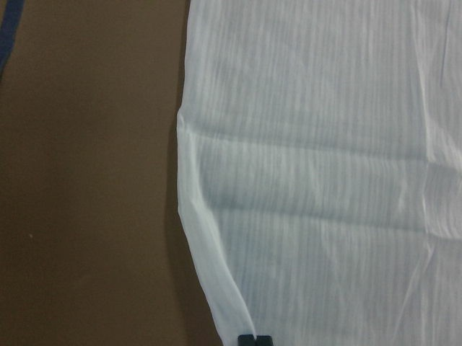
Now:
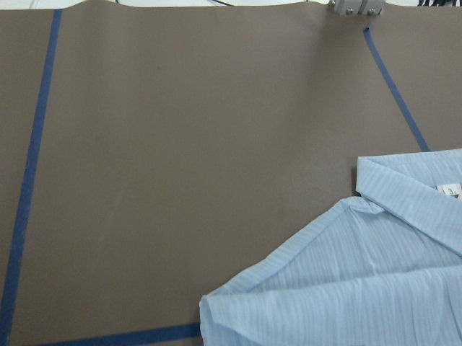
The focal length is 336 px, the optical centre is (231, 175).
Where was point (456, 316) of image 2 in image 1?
out of view
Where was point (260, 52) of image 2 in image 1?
out of view
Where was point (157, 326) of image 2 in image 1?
out of view
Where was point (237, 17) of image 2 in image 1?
out of view
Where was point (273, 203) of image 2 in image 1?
out of view
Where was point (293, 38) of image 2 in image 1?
out of view
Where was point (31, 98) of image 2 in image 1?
out of view
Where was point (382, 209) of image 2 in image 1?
out of view
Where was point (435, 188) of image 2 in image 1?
out of view
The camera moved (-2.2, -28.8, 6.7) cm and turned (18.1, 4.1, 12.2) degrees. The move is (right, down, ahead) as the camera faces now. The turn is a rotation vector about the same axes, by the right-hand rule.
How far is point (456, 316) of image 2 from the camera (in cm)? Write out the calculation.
Same point in image 1: out of view, so can't triangulate
Depth by eye ~ 27.2 cm
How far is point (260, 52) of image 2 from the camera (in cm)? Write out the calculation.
Same point in image 1: out of view, so can't triangulate
Depth by eye ~ 41.9 cm
